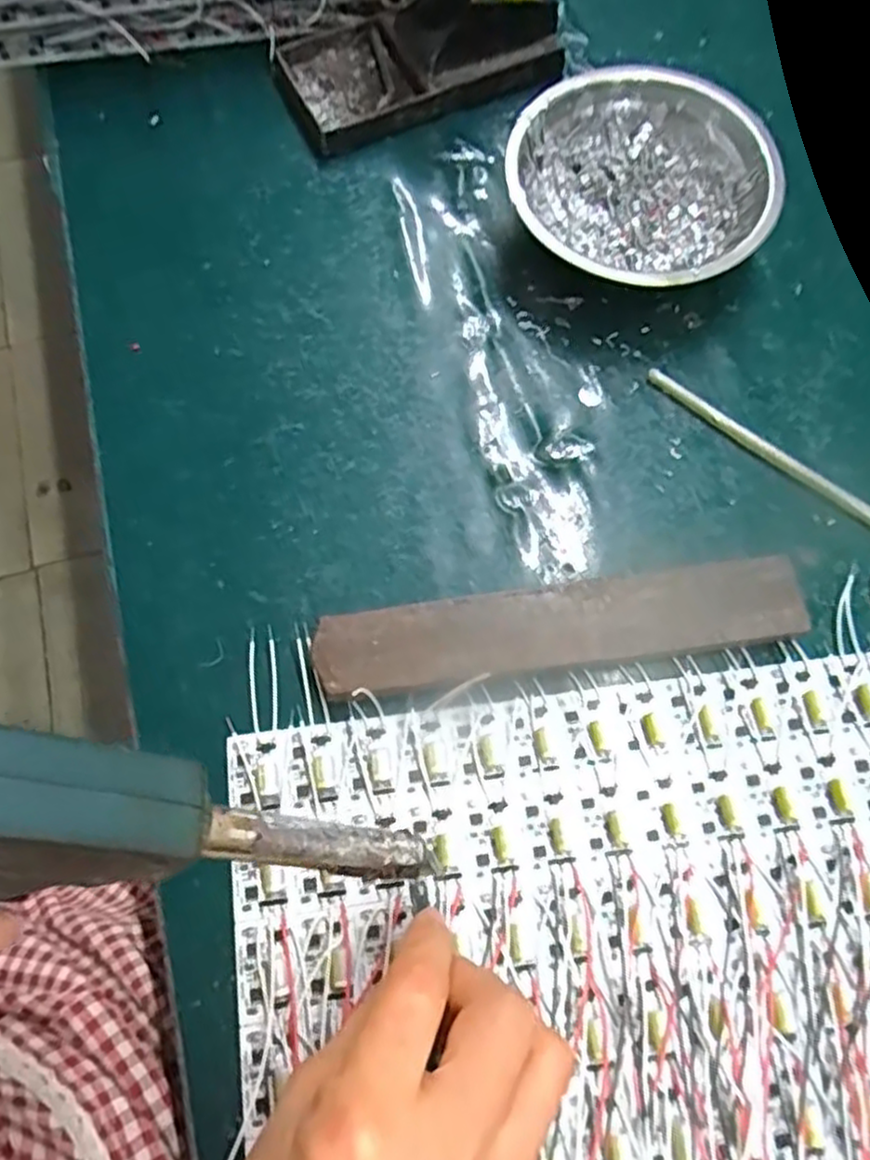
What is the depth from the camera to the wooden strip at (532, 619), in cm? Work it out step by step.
Edge pixels: (313, 664), (801, 592)
True size across the line of sight ~ 20.5 cm
Size in the image = sqrt((801 - 313)**2 + (664 - 592)**2) = 493 px
Focal length ~ 730 px
Depth = focal length * true size / size in the image = 730 * 20.5 / 493 = 30.4 cm
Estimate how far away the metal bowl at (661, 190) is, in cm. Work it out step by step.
Edge pixels: (505, 176), (785, 176)
True size across the line of sight ~ 13.8 cm
Size in the image = 785 - 505 = 280 px
Depth = focal length * true size / size in the image = 730 * 13.8 / 280 = 36.0 cm
